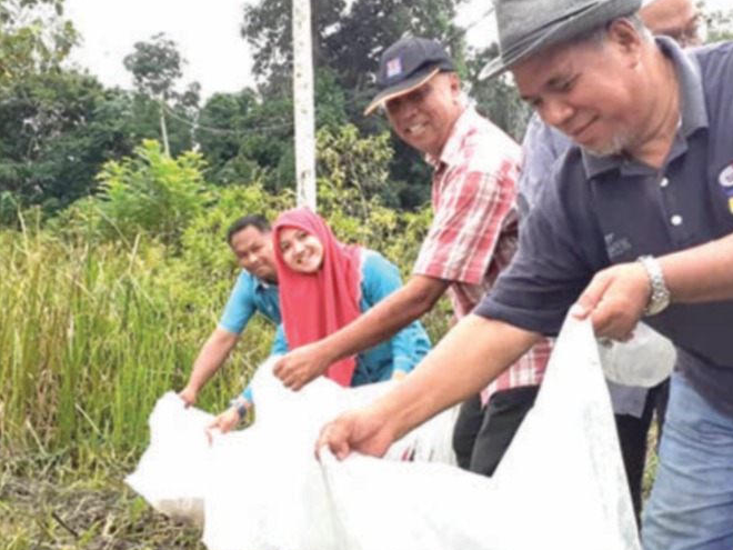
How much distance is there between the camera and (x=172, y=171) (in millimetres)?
8774

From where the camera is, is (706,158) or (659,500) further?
(659,500)

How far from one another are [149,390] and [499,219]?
2183 millimetres

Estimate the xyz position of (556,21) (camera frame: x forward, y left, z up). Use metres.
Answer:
(1.31, -0.25, 0.33)

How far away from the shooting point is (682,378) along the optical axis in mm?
1745

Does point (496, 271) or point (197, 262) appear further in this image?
point (197, 262)

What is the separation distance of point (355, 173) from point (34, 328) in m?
4.83

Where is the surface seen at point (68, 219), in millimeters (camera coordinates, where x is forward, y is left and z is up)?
(5948, 1771, 330)

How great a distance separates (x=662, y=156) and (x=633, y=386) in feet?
2.67

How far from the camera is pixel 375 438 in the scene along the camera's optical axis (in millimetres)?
1556

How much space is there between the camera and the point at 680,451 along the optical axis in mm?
1708

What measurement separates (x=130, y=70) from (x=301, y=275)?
67.6 feet

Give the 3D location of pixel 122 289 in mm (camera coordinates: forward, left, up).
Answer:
(4266, 1039, -61)

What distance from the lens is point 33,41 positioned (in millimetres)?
14676

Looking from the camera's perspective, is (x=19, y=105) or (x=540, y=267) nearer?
(x=540, y=267)

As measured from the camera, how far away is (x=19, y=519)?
3.35 m

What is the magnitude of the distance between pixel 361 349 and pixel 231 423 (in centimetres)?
91

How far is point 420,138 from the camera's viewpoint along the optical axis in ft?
7.93

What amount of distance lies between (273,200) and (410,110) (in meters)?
6.44

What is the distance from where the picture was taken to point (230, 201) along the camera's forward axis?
330 inches

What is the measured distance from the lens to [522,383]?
7.07ft

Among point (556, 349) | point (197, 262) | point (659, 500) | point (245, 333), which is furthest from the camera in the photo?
point (197, 262)

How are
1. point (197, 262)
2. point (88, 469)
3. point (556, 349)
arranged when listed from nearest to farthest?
1. point (556, 349)
2. point (88, 469)
3. point (197, 262)
